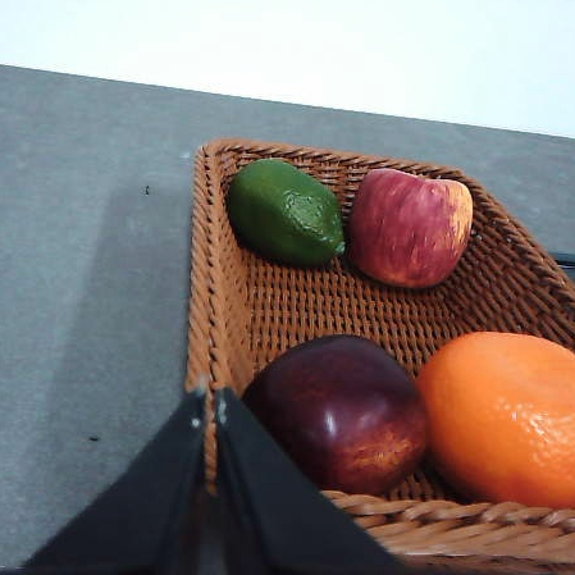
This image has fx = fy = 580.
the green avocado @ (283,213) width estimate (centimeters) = 5.7
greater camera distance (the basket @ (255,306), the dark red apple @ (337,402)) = basket
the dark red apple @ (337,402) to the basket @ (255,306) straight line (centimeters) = 13.9
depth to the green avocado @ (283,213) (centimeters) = 35.0
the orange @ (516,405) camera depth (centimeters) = 21.1
